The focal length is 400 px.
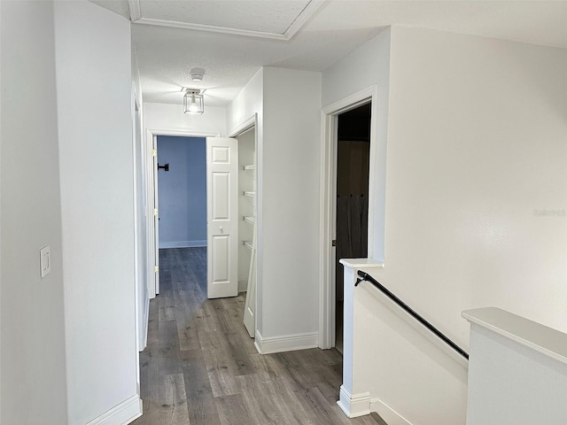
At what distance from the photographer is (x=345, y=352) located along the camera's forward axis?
259 cm

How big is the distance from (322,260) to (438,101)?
1.55m

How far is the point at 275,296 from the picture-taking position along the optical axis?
3.35 meters

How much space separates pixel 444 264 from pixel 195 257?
559cm

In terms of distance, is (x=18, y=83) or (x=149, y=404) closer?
(x=18, y=83)

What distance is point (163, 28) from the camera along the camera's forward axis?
2443 mm

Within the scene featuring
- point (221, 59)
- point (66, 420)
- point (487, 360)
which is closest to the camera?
point (487, 360)

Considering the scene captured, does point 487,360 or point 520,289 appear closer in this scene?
point 487,360

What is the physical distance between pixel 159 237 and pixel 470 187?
6963 millimetres

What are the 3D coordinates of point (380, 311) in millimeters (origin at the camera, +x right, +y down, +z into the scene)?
(611, 622, 2525)

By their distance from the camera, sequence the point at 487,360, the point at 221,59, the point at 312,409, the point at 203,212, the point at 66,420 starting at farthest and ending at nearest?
the point at 203,212 → the point at 221,59 → the point at 312,409 → the point at 66,420 → the point at 487,360

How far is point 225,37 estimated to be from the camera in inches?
102

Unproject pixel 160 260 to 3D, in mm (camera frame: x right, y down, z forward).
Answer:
(-2202, 867, 7195)

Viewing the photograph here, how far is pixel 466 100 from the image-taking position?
2.60 m

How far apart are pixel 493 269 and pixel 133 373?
243cm

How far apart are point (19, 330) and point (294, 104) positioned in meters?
2.53

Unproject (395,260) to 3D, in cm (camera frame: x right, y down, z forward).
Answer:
(70, 30, 251)

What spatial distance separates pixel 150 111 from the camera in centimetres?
475

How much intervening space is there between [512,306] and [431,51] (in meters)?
1.84

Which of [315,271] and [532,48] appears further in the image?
[315,271]

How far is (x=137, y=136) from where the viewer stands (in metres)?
3.34

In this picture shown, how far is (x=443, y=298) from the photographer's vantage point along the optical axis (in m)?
2.63

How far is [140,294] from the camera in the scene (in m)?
3.23
